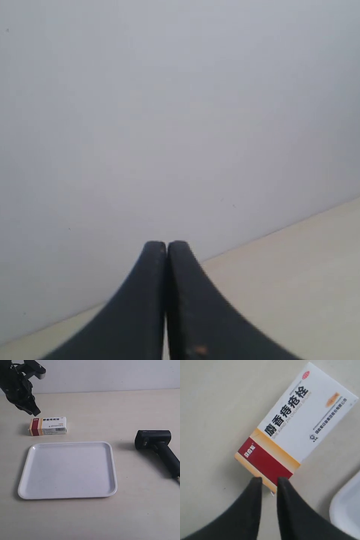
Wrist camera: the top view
Prompt: In this image, which is closer: the spot at pixel 218,326 or the pale wall @ 151,113?
Response: spot at pixel 218,326

Prompt: depth from camera for the spot at pixel 124,205
Report lengths in inches. Leave out the unit.
Response: 26.4

Prompt: I'm trying to tell which is farther from the camera, the spot at pixel 18,42 or the spot at pixel 107,348.
Response: spot at pixel 18,42

Prompt: Compute the depth of the spot at pixel 16,224 in camera coordinates. Report lengths in inches. Leave out the unit.
Response: 26.1

Prompt: how far away is the pale wall @ 151,113 from the spot at pixel 124,205
Report lengths in inches. Leave out the unit.
Response: 6.9

Prompt: Quick one: depth of the spot at pixel 33,148? Report lengths in inches. Leave out the unit.
Response: 24.6

